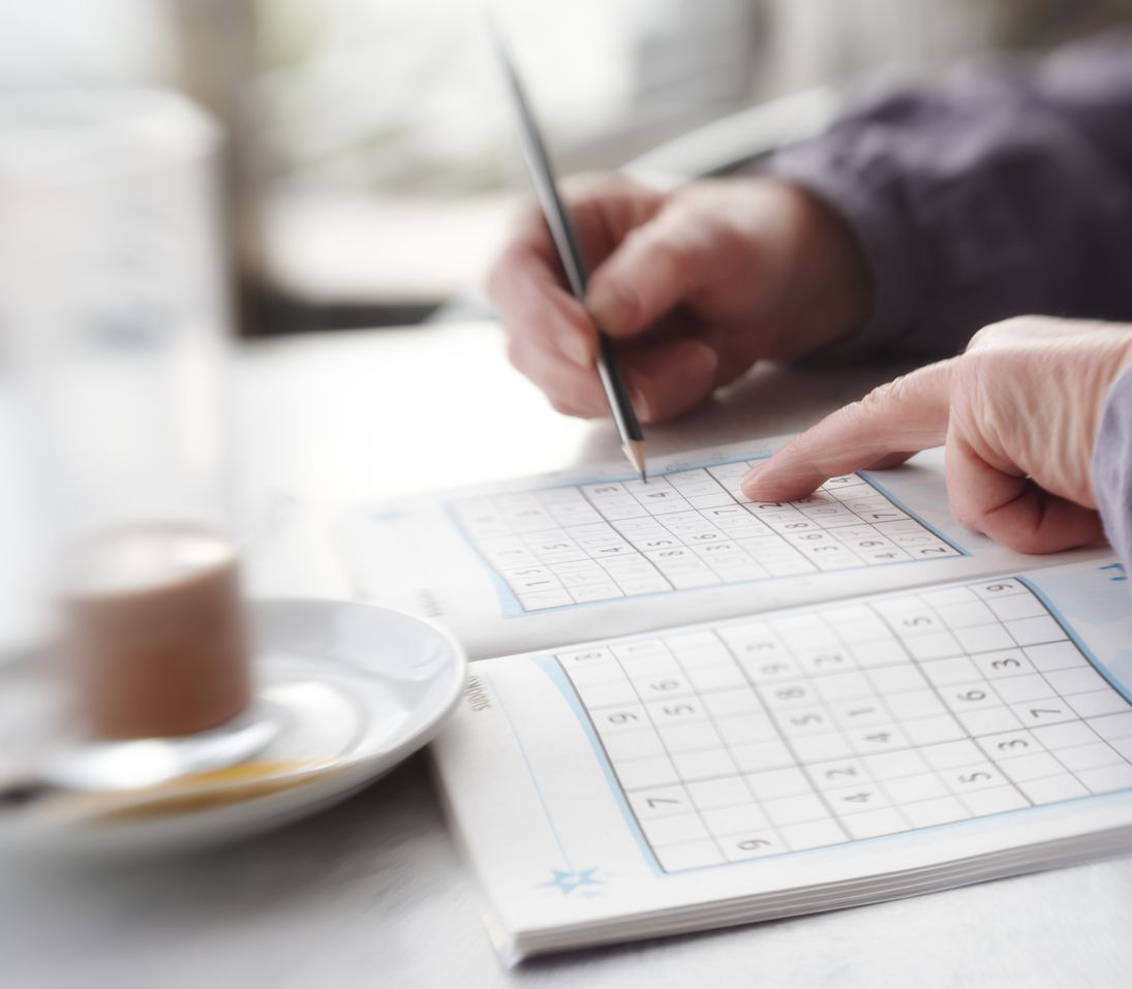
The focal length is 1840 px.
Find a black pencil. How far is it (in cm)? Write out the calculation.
Position in the image: (570, 256)
Opposite edges: (491, 25), (644, 476)
Apparent span = sqrt((644 - 491)**2 + (476 - 25)**2) = 476 px
True span ~ 13.5 cm
Distance = focal length * true span / apparent span = 1840 * 13.5 / 476 = 52.2 cm
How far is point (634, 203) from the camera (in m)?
0.610
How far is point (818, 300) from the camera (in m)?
0.609
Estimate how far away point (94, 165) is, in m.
0.335
